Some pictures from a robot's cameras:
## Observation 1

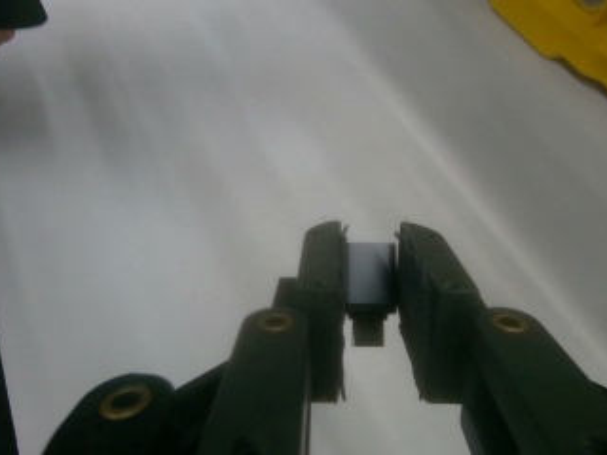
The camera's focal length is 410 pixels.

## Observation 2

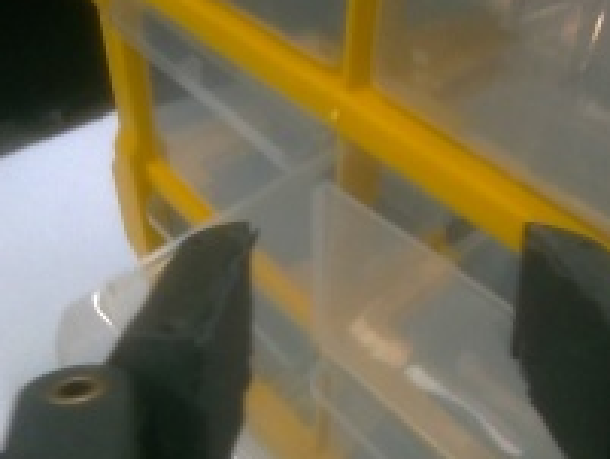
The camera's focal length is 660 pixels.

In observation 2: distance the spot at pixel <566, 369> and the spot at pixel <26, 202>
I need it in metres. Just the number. 0.434
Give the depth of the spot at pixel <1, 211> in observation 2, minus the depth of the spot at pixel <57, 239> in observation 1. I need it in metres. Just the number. 0.254
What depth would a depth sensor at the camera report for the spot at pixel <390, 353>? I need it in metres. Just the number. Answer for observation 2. 0.200
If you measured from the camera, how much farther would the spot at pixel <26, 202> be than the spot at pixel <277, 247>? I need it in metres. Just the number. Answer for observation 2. 0.266
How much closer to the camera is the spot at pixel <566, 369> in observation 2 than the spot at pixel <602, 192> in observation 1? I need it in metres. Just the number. 0.098
